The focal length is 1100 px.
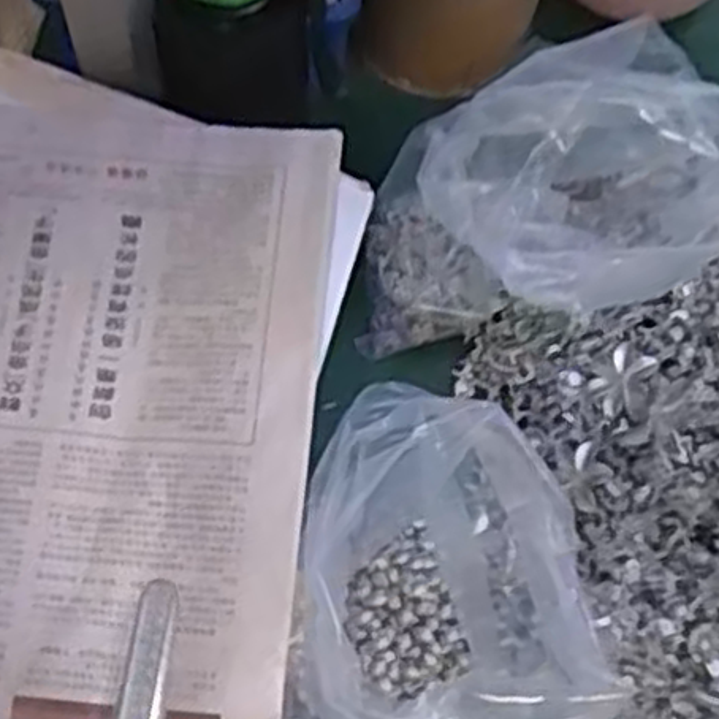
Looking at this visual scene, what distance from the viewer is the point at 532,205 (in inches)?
18.67

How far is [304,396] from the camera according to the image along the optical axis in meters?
0.455

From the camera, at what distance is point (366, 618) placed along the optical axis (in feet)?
1.639

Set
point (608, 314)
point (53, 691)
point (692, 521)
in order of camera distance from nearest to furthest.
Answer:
point (53, 691)
point (692, 521)
point (608, 314)

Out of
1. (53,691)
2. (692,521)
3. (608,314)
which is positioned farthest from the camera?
(608,314)

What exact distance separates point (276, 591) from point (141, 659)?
0.397ft

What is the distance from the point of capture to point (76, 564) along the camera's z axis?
0.434 metres

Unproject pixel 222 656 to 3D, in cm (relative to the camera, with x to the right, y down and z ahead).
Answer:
(-5.3, 11.4, 41.4)

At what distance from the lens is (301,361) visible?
462 millimetres

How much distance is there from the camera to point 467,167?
483mm

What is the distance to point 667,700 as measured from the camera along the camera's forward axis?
0.491 metres

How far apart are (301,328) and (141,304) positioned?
0.072 m

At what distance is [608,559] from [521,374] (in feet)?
0.375

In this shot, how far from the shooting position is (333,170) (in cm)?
50.4

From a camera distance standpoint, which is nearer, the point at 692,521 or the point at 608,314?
the point at 692,521

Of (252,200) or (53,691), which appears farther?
(252,200)

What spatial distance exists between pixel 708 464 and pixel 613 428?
0.053m

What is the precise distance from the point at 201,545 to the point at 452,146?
19.8cm

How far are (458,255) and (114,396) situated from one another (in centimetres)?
20.6

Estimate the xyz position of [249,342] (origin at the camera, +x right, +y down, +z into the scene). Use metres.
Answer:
(-0.047, -0.007, 0.466)

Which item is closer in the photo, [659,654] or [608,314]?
[659,654]

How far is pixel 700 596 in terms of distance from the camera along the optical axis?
478mm

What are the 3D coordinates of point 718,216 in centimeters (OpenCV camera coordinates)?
(17.1, -6.7, 54.8)
